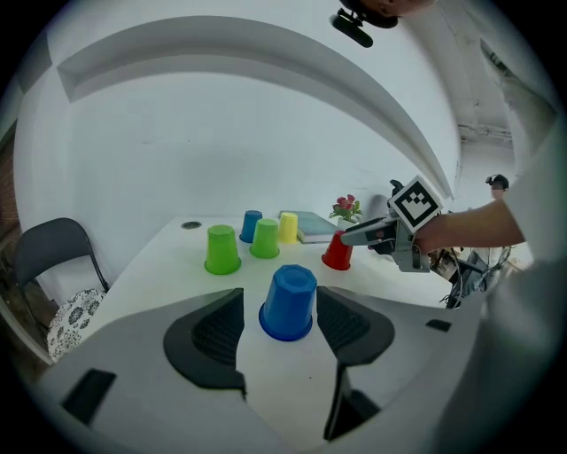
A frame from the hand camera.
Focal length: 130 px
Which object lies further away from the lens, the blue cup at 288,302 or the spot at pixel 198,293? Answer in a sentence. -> The more distant is the spot at pixel 198,293.
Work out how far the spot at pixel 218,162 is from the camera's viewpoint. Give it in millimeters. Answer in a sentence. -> The camera is 441mm from the spot at pixel 218,162.
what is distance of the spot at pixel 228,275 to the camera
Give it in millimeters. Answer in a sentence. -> That's 232mm.
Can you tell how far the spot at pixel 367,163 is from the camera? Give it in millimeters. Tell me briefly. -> Roughly 674mm.
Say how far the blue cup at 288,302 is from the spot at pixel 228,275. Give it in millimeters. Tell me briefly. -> 152mm
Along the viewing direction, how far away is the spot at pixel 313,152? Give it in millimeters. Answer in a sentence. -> That's 548mm.
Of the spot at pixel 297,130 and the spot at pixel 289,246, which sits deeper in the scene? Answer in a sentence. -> The spot at pixel 297,130 is more distant.
